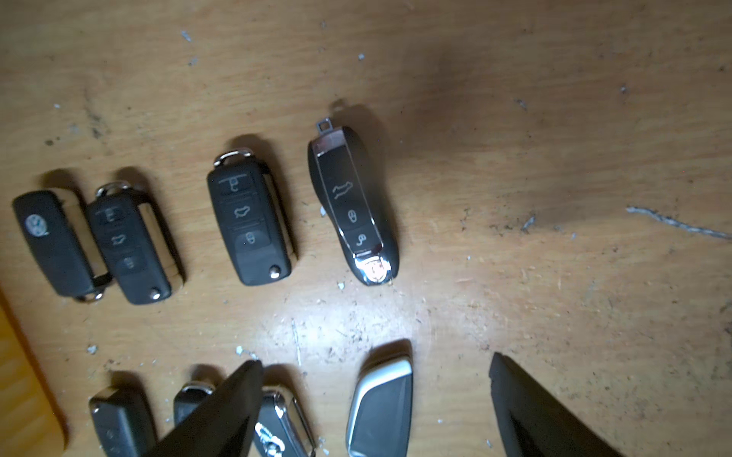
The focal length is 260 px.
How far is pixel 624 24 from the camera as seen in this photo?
11.0 cm

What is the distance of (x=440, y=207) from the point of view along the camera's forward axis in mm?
137

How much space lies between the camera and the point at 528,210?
13.2cm

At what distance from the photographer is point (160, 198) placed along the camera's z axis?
0.153 meters

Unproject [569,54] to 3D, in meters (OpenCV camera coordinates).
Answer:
(0.090, -0.072, 0.115)

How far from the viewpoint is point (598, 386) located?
0.150 meters

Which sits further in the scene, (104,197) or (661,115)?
(104,197)

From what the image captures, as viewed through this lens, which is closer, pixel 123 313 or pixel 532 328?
pixel 532 328

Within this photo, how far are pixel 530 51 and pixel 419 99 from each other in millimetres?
52

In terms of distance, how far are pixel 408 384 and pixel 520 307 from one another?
0.076 m

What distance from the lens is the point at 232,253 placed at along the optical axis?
0.448 feet

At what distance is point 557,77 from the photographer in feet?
0.386

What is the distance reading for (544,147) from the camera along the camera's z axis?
125 millimetres

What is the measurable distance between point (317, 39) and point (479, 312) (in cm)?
16.1

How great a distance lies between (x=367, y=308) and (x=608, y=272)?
131mm

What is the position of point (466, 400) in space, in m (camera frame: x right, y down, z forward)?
(0.061, 0.103, 0.161)

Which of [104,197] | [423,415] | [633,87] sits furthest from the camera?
[423,415]
